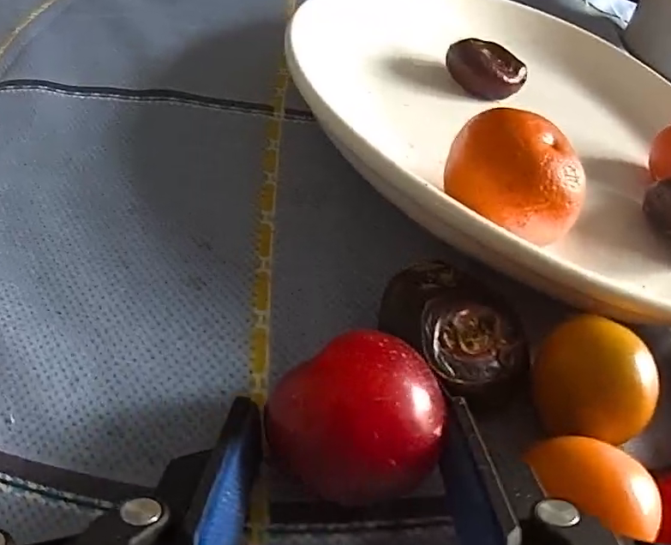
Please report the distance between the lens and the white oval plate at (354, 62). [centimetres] Somewhere near 23.6 cm.
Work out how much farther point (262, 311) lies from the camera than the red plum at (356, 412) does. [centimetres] Looks like 5.4 cm.
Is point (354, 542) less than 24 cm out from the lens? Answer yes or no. yes
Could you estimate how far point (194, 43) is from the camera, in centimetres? I'd estimate 25.1 cm.
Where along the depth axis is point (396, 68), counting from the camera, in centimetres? Maybe 24.9 cm.
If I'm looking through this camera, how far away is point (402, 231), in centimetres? Roughly 18.4 cm.
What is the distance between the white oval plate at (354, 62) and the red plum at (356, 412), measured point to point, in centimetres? Close to 18.7 cm.
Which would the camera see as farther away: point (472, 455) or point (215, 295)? I think point (215, 295).
